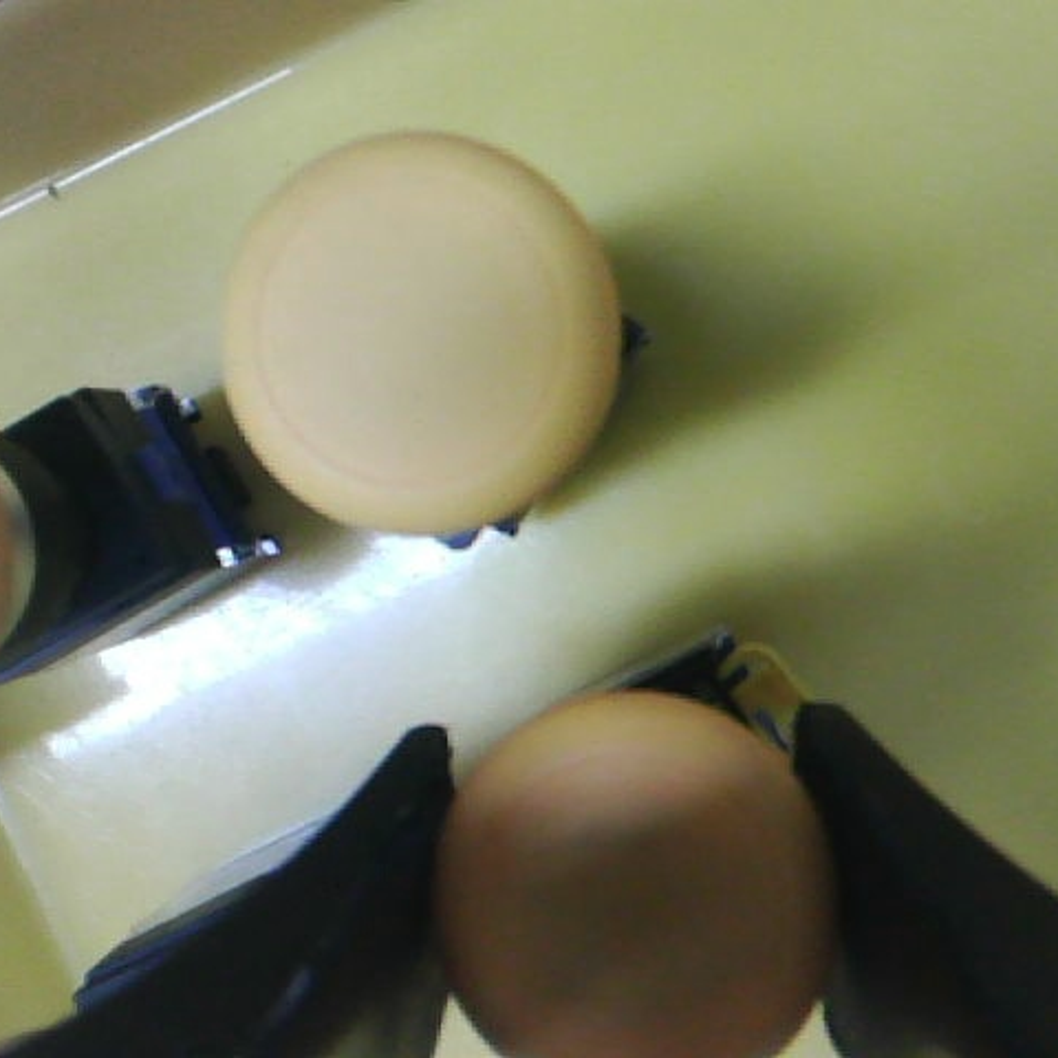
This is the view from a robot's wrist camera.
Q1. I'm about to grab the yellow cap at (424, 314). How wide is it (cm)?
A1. Roughly 3.8 centimeters.

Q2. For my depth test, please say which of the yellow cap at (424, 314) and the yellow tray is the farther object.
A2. The yellow tray.

